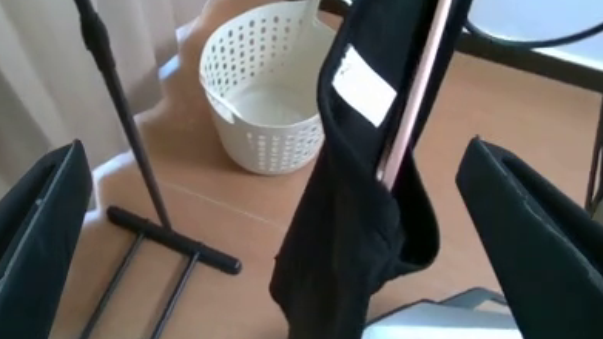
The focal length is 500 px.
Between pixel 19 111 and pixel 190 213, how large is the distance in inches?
24.21

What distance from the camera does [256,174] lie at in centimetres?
148.7

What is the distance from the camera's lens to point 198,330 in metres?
1.254

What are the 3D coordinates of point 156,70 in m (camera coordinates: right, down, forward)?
(-0.437, -0.300, 1.478)

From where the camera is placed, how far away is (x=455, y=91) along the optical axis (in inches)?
66.54

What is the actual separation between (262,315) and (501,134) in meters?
0.914

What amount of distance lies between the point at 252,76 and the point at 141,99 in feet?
1.141

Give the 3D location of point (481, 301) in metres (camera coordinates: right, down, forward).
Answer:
(0.388, 0.288, 1.145)

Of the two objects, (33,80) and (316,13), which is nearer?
(33,80)

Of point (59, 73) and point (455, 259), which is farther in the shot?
point (455, 259)

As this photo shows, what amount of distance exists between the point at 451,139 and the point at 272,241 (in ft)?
2.117

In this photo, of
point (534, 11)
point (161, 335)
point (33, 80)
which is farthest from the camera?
point (534, 11)

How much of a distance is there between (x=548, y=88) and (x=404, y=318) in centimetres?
101.3

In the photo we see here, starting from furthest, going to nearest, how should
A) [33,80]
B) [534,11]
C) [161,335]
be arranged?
[534,11] → [161,335] → [33,80]

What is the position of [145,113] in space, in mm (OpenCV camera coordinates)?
(-498, -180, 1562)

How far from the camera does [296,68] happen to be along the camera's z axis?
5.116ft

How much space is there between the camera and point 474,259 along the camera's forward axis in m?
1.421

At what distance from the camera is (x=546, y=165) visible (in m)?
1.575

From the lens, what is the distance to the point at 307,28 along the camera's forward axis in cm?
144.5

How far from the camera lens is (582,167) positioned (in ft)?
5.183

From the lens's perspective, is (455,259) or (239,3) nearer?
(455,259)

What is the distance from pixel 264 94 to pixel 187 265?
59.4cm

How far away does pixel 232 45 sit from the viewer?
140.3 cm
